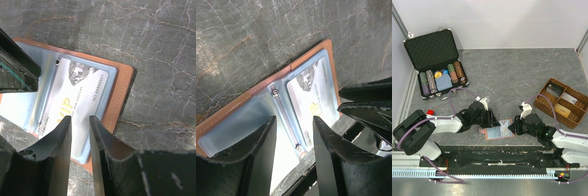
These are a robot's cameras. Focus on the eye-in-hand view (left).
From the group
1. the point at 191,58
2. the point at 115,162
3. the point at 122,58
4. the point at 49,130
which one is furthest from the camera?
the point at 49,130

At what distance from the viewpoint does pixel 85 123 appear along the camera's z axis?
0.167m

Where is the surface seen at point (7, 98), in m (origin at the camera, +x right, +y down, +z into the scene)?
(-0.115, 0.001, 0.212)

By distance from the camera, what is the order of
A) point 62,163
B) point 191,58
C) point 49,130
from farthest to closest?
point 49,130 > point 191,58 > point 62,163

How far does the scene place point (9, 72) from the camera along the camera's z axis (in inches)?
5.63

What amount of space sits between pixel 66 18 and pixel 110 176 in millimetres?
177

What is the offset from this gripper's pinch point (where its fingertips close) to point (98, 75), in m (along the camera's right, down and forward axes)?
(0.015, -0.038, 0.015)

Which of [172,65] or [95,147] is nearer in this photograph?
[95,147]

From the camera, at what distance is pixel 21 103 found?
20.1 centimetres

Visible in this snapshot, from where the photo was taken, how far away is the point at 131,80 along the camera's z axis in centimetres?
15.7

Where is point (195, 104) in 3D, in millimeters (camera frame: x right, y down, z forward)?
(73, 5, 139)

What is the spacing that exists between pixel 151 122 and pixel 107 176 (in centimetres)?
10.5

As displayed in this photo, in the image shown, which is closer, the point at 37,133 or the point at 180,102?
the point at 180,102

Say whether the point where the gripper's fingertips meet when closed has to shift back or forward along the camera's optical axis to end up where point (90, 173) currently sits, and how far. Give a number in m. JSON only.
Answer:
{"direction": "forward", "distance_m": 0.024}

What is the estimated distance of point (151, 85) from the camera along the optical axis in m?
0.151

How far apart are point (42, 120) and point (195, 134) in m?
0.142

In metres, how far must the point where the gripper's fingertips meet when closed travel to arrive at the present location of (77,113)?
0.022

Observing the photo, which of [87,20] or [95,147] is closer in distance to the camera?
[95,147]

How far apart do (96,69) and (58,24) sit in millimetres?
73

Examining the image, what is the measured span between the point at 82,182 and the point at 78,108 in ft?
0.244

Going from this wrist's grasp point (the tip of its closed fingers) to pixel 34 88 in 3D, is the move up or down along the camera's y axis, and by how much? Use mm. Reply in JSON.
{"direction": "up", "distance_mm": 26}

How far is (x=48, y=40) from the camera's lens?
19.6cm

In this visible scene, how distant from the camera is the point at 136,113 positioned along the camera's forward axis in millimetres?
156

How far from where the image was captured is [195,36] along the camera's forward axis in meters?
0.139

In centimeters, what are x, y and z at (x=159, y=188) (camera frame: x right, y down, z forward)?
(1.0, 1.5, 3.0)

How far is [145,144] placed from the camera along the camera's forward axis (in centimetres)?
15.3

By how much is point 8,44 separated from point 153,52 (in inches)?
5.23
